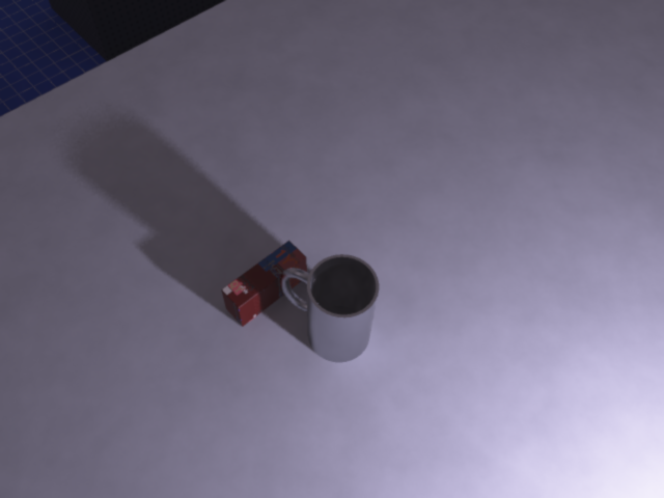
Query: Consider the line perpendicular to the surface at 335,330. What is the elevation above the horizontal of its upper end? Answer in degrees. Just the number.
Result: 0
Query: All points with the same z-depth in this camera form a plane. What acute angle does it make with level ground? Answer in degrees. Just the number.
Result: 32
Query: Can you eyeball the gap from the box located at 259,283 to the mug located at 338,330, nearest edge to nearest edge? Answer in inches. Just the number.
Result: 0.4
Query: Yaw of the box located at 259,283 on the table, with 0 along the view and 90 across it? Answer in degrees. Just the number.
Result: 45
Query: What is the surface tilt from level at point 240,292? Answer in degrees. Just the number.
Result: 0
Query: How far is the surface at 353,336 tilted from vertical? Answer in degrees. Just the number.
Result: 0
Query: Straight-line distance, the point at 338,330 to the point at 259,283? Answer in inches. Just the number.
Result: 4.5
